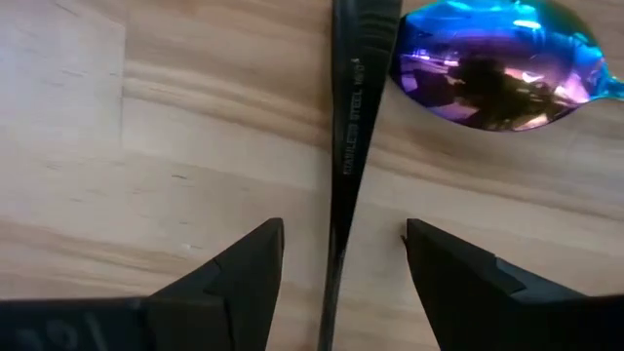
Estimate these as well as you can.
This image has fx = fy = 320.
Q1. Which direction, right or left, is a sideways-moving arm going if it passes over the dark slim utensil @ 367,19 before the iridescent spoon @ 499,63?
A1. right

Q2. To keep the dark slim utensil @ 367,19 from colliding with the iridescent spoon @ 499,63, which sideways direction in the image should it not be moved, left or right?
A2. right

